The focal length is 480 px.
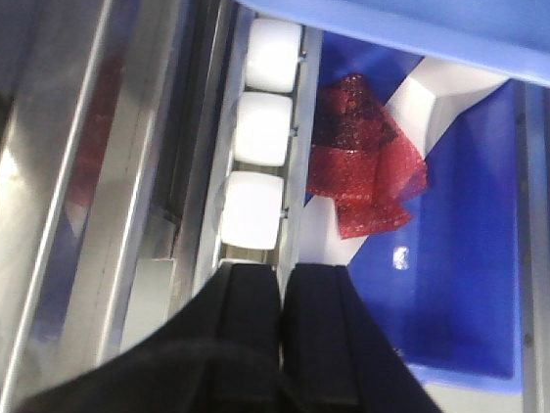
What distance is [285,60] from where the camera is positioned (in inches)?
8.90

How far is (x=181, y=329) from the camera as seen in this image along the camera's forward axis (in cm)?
8.2

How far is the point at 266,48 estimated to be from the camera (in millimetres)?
227

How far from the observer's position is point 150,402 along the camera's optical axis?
0.06m

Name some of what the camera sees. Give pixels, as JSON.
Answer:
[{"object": "light periwinkle blue tray", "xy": [441, 21]}]

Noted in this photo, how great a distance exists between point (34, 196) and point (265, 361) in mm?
158

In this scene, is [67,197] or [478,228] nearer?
[67,197]

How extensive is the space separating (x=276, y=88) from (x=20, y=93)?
113 millimetres

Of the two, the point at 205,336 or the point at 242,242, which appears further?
the point at 242,242

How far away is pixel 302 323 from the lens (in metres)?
0.09

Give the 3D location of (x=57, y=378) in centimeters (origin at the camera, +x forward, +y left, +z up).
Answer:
(20.4, 9.0, -7.1)

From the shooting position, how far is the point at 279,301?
0.326ft

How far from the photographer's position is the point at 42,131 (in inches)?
8.17

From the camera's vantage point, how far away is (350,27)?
17.5 cm

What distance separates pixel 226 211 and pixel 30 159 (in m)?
0.08

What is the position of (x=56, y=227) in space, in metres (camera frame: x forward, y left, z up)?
(0.203, 0.091, -0.009)

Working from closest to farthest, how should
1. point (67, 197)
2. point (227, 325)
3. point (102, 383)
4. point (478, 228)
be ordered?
point (102, 383), point (227, 325), point (67, 197), point (478, 228)

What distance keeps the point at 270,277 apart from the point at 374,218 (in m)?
0.60
